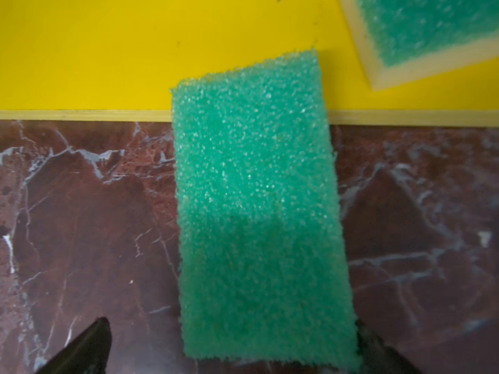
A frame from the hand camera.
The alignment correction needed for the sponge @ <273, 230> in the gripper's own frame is 0.7 in to the right and 1.4 in up.
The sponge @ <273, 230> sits 1.7 in from the gripper's fingertips.
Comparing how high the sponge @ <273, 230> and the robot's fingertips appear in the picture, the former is higher.
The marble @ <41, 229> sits 5.5 in from the gripper's fingertips.
